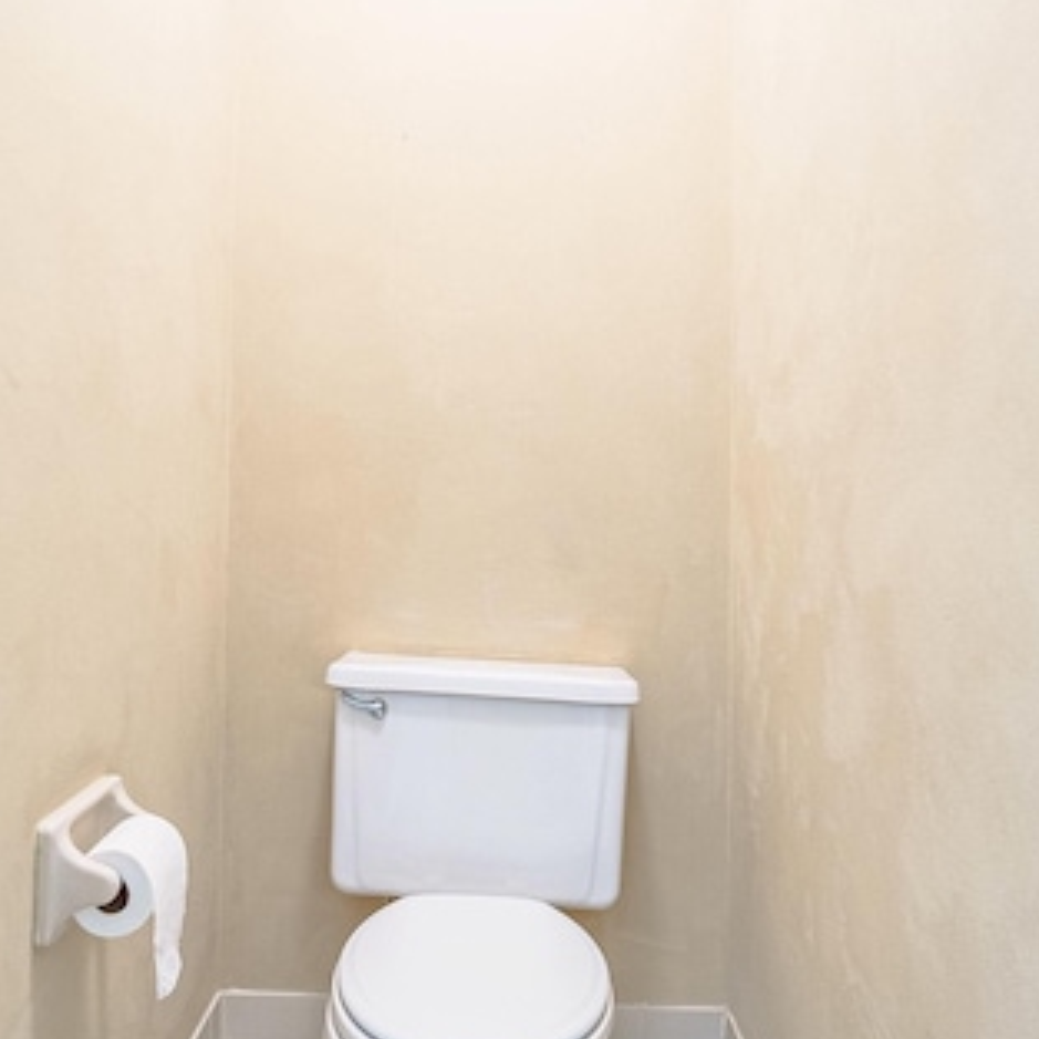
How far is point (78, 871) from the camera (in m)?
1.062
